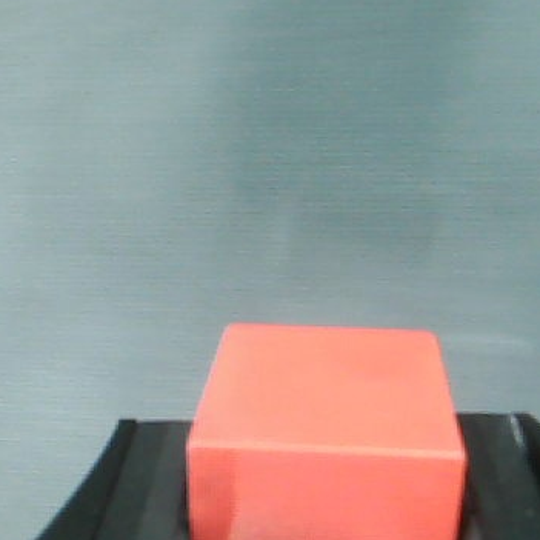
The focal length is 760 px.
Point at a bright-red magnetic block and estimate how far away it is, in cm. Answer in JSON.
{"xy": [326, 457], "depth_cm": 9.6}
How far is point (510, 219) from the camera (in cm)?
19.6
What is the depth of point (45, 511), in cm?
20.5
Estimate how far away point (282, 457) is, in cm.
9.7
